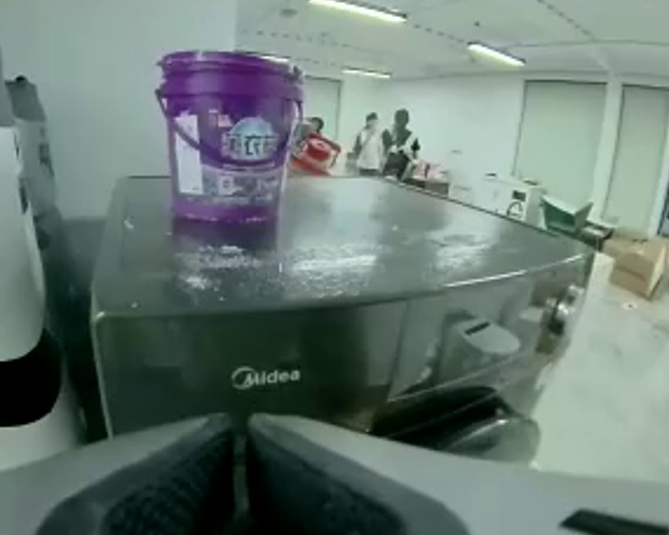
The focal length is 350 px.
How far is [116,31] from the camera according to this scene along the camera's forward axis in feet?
3.548

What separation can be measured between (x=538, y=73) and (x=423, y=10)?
2.590 metres

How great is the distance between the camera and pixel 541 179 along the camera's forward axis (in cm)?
539.4

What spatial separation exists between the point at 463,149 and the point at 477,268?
20.451 feet

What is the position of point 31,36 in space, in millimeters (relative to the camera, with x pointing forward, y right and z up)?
(873, -1129, 922)

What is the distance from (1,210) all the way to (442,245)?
0.521m

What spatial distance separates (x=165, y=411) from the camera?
206 mm

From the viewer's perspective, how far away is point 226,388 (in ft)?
0.719

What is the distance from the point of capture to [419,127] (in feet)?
19.893

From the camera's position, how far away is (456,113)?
229.27 inches

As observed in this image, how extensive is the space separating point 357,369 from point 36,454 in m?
0.421

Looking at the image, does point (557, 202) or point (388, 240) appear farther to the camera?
point (557, 202)

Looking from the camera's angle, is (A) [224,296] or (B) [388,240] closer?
(A) [224,296]

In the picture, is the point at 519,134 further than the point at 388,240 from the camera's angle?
Yes

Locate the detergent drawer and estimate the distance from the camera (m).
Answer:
[271,381], 0.233 m

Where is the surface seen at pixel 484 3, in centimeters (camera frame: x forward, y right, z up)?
(337.9, 183.0, 282.7)

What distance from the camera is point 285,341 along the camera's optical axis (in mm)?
226

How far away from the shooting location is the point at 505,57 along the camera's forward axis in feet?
15.865
